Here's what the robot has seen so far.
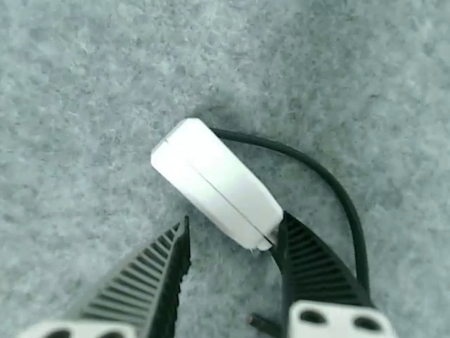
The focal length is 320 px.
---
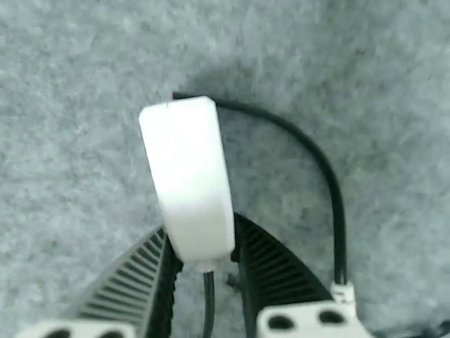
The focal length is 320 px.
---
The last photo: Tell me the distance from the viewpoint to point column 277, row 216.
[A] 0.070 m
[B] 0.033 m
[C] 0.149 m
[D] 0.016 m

C

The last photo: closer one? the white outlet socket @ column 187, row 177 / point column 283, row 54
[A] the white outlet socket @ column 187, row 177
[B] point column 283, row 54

A

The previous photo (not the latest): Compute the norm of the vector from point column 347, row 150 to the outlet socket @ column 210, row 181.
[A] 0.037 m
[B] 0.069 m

B

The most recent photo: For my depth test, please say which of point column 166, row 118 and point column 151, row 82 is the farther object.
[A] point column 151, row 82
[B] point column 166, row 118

A

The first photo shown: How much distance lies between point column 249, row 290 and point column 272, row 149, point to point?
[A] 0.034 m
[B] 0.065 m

B

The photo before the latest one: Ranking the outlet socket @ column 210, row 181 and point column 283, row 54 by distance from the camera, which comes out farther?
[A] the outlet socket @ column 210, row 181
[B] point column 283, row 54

B

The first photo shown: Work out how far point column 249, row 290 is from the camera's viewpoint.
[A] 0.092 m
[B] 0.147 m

B

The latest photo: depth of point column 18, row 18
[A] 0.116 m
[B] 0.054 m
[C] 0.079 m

A

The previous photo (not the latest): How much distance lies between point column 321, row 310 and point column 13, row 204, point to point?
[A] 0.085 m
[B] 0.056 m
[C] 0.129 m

C

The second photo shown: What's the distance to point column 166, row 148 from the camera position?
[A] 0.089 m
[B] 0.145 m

A

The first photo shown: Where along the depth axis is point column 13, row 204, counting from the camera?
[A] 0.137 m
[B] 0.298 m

A

